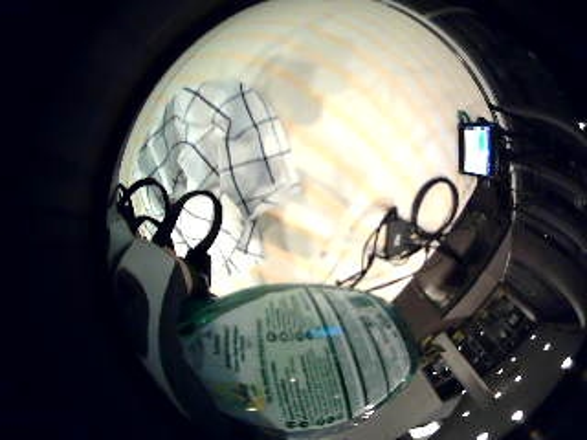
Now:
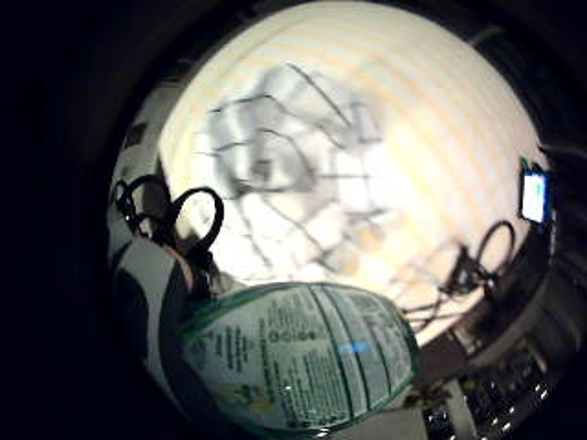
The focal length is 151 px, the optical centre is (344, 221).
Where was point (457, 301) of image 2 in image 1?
[400, 264]
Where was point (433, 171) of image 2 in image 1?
[337, 136]
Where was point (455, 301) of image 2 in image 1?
[402, 264]
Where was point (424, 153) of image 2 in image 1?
[324, 119]
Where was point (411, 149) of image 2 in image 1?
[309, 119]
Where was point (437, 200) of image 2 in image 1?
[347, 165]
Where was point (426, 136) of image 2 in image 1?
[326, 102]
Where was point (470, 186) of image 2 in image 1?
[389, 144]
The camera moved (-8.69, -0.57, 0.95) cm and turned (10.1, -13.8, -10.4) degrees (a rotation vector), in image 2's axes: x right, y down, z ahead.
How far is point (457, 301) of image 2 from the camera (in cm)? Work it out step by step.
In image 1: (400, 264)
Lens distortion: too large to triangulate
Depth ≈ 27.6 cm
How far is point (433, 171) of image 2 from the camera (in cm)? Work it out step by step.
In image 1: (337, 136)
Lens distortion: too large to triangulate
Depth ≈ 21.5 cm
